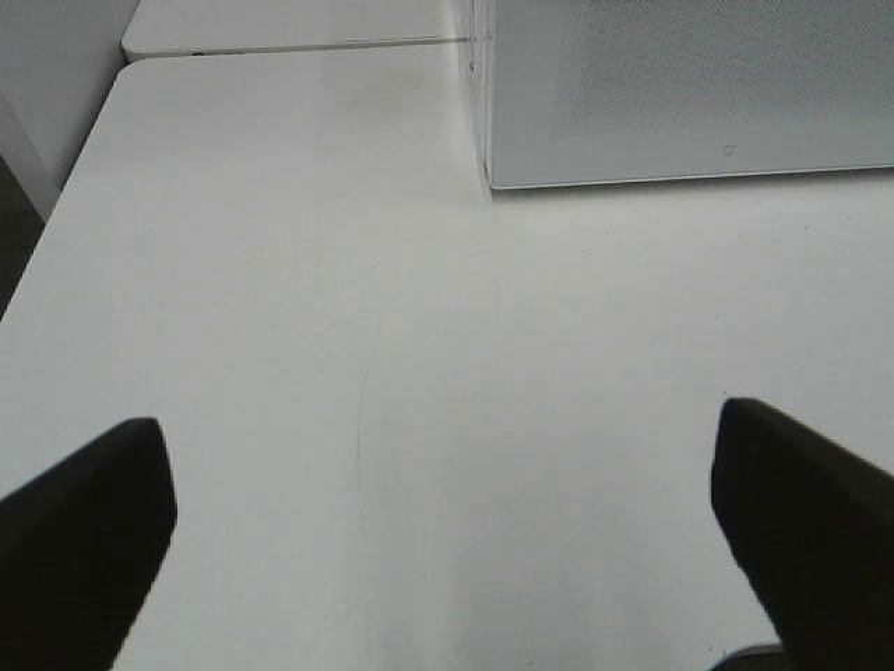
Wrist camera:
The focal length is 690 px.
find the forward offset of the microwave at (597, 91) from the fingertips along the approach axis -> 0.394m
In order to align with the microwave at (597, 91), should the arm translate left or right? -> right
